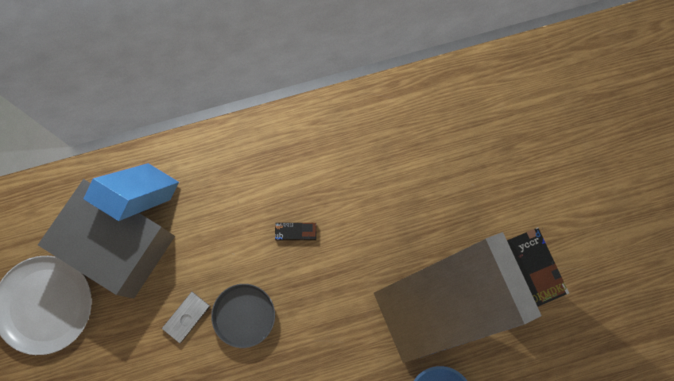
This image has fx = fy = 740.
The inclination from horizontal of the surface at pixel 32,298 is 0 degrees.
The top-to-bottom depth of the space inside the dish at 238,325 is 17 millimeters.
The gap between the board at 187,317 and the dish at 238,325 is 8 millimeters.
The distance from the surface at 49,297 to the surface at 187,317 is 209 millimeters.
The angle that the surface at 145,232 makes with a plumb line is 90 degrees.
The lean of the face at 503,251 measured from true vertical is 59 degrees.
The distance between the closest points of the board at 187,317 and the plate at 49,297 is 106 millimeters.
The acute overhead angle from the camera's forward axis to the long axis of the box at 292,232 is 89 degrees.
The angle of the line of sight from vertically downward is 11 degrees.
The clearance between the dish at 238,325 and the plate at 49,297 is 177 millimeters.
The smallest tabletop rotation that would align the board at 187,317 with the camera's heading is 36 degrees.
